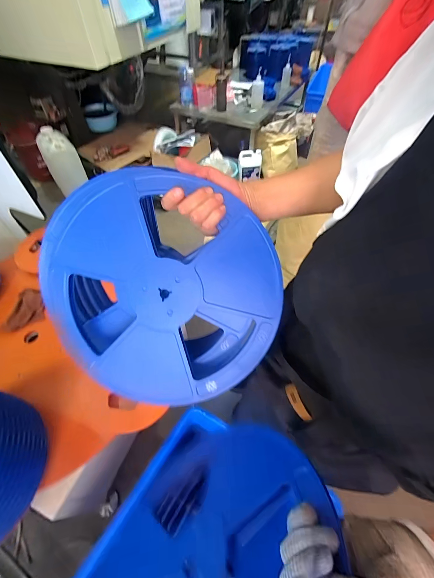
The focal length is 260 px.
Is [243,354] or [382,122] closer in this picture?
[382,122]

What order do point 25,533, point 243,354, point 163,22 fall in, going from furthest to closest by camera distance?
point 163,22, point 25,533, point 243,354

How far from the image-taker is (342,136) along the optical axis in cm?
103.4

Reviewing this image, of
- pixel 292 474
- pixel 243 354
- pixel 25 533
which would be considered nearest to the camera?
pixel 292 474

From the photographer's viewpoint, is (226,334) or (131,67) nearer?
(226,334)

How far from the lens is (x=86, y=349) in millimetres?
377

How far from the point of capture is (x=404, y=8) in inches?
27.15

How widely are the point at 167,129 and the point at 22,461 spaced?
229.3 centimetres

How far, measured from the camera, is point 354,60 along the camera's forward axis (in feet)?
2.592

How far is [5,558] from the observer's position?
2.749 ft

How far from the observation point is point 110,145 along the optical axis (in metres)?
2.253

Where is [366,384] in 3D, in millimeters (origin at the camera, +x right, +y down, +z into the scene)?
(132, 85, 233)

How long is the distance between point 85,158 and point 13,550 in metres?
2.293

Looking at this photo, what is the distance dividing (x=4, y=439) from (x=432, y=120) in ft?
2.811

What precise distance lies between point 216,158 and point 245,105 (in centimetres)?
50.7

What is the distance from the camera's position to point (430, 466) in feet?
0.646

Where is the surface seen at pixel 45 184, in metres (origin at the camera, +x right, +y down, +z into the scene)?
(-1.471, -0.897, 2.249)

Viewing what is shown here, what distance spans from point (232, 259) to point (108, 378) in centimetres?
24.4

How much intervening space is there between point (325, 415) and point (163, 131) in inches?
92.14

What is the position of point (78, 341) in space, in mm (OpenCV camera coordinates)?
(-199, 76, 376)

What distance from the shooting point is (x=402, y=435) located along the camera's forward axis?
8.25 inches

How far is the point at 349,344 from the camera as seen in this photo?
0.244 m

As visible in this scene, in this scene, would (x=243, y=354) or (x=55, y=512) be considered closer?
(x=243, y=354)
